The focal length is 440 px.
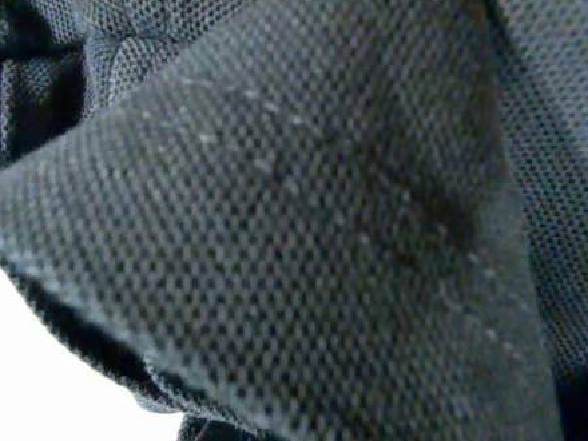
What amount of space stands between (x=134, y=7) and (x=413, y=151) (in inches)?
1.66

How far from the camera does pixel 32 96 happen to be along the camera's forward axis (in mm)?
73

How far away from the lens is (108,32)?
0.206ft

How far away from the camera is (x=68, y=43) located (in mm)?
74

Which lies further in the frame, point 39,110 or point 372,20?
point 39,110

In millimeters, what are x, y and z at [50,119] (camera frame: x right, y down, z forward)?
(-44, -18, 76)

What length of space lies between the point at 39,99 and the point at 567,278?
0.090m

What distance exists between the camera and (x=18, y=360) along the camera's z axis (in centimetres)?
19.1

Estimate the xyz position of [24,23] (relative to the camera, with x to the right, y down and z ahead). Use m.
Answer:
(-0.046, -0.034, 0.072)

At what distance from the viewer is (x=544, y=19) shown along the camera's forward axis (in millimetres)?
53

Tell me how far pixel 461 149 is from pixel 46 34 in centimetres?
7.1

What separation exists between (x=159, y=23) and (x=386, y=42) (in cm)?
3.0

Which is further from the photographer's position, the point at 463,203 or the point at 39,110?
the point at 39,110

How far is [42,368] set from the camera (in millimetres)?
183

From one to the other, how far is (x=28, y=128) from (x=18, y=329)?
14.5cm

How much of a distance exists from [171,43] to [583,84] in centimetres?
5.3

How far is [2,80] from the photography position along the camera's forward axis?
72mm

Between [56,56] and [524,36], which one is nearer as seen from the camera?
[524,36]

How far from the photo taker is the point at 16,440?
22.2 cm

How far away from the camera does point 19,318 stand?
17.8cm

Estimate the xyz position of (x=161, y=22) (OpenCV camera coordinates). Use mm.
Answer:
(-18, -27, 58)
